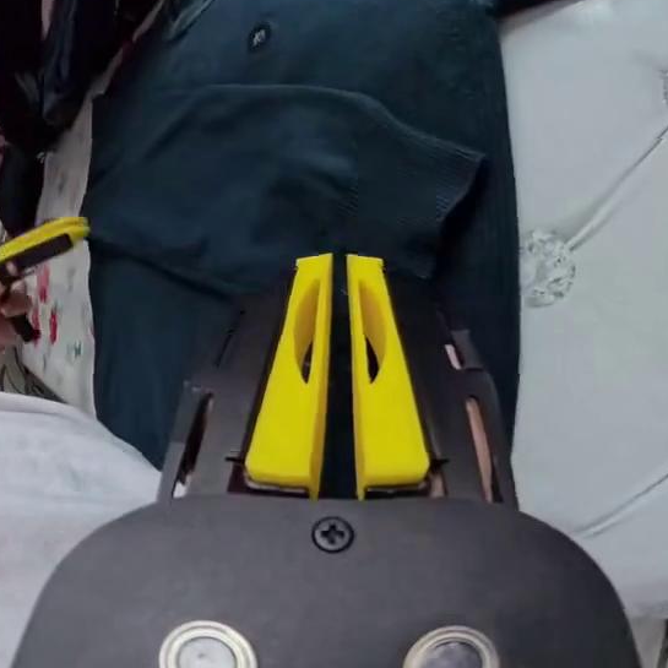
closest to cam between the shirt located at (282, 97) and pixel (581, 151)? pixel (581, 151)
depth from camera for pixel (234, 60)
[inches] approximately 8.3in
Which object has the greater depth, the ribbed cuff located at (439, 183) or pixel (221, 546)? the ribbed cuff located at (439, 183)
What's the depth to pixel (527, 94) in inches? approximately 4.9in
